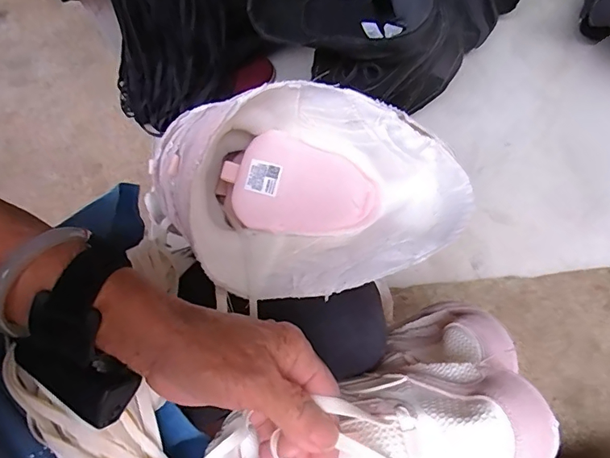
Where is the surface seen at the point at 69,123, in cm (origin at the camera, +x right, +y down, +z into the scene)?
(-43.2, -19.3, 84.6)

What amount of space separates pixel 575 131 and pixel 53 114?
930mm

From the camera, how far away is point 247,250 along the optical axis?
37.3cm

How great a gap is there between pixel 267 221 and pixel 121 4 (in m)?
0.48

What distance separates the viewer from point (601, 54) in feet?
2.63

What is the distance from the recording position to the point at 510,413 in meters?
0.27

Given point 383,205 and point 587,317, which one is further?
point 587,317

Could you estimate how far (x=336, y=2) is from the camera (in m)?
0.59

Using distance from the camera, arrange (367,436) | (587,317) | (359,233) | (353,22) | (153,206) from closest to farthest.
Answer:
(367,436) < (359,233) < (153,206) < (353,22) < (587,317)

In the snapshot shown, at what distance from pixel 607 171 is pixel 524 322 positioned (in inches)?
11.29

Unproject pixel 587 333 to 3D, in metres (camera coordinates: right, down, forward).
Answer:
(0.427, 0.158, 0.685)

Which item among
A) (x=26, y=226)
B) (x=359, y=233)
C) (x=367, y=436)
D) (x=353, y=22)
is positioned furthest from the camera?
(x=353, y=22)

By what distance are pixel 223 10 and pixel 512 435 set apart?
21.88 inches

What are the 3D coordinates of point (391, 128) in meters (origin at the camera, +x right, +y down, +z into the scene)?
(0.062, -0.072, 0.327)

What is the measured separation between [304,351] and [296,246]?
125 mm

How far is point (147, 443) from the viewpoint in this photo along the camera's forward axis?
308 millimetres

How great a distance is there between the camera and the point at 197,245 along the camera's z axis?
0.32m

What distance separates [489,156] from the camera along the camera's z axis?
0.76 m

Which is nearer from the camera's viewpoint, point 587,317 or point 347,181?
point 347,181

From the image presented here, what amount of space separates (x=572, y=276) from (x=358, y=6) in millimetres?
514

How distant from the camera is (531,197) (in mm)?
736

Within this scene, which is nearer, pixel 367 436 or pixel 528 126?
pixel 367 436

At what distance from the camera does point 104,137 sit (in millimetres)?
840
